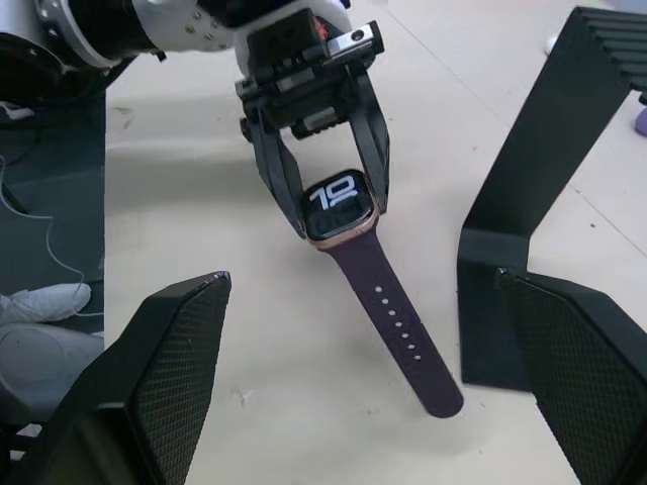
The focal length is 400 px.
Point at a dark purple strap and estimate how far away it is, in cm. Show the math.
Pixel: (360, 258)
Endpoints: (381, 337), (419, 317)
Size in the image = √((419 − 381)² + (337 − 317)²) = 43 px
Real size ≈ 2.1 cm
Depth = focal length × real size / size in the image = 400 × 2.1 / 43 = 19.5 cm
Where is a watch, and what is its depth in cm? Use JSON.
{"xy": [340, 206], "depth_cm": 18.2}
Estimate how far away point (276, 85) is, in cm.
19.6
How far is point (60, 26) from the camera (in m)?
0.241
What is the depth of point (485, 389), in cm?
24.8
